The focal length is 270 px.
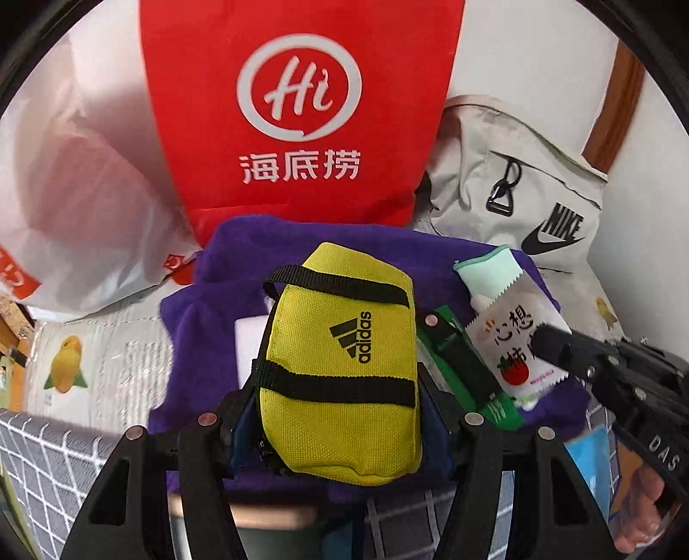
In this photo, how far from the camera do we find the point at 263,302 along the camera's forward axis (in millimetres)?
212

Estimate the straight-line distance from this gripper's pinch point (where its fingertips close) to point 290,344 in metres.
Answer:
0.040

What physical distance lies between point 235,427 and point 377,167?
0.680 feet

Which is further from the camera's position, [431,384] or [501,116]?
[501,116]

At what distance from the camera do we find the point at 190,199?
19.9 cm

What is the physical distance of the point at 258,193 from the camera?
0.677ft

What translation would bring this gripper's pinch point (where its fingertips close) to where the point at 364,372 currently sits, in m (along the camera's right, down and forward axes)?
(0.010, -0.007, -0.032)

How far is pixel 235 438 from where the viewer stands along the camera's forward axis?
0.069 meters

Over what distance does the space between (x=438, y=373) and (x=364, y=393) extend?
0.118 metres

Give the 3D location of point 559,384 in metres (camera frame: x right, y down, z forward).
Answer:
(0.207, 0.080, 0.176)

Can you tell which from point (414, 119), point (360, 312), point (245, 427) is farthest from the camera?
point (414, 119)

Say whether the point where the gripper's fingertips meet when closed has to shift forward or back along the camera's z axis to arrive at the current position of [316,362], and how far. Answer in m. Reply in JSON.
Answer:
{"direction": "back", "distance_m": 0.033}

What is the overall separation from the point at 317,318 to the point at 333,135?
0.145m

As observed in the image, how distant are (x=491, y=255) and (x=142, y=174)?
350 mm

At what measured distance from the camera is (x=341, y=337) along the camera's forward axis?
0.106 metres

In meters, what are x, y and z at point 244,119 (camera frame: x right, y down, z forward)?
(-0.068, -0.128, 0.148)

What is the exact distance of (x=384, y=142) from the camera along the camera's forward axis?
0.592 ft

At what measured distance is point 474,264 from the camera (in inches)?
9.32

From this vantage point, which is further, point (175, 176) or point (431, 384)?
point (175, 176)

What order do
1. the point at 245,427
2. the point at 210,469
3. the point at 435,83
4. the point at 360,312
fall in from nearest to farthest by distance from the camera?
the point at 210,469 → the point at 245,427 → the point at 360,312 → the point at 435,83

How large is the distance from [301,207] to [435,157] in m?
0.153

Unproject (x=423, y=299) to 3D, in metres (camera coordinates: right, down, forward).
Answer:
(0.075, 0.000, 0.230)

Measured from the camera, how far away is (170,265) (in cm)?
22.4

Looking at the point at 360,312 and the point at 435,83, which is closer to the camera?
the point at 360,312

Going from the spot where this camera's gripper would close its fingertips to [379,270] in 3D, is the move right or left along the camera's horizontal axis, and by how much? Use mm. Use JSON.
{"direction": "right", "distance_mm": 20}

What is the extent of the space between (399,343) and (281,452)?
0.065 m

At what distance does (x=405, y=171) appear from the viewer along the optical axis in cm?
20.6
